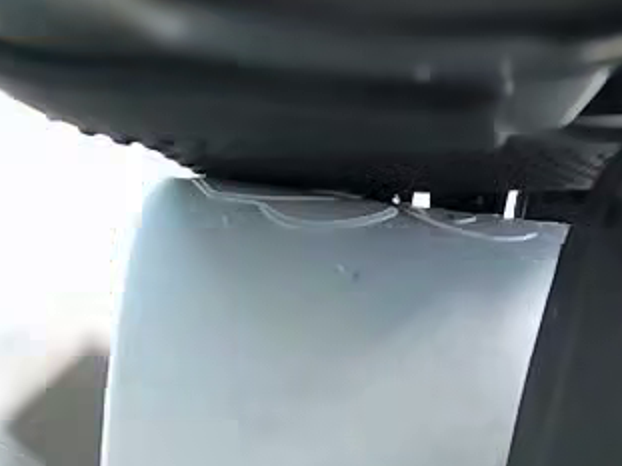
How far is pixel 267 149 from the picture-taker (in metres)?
0.067

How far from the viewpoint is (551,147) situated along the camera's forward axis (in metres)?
0.061

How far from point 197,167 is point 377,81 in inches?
1.41

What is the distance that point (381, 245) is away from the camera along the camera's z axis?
0.270 ft

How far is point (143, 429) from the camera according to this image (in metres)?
0.077

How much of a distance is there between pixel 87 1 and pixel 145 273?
3.6 cm

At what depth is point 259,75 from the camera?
0.054 meters

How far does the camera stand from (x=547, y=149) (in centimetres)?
6.2

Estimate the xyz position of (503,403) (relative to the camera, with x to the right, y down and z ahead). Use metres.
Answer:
(0.025, 0.022, 0.073)

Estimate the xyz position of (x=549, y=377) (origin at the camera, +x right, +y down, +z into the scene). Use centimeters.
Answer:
(2.4, 1.4, 5.5)

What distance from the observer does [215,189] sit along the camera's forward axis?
8.8cm

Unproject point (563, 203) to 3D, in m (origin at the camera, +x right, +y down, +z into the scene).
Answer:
(0.039, -0.005, 0.090)

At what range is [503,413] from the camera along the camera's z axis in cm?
7.2

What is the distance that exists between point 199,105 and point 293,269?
0.092ft

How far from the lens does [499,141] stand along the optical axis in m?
0.058
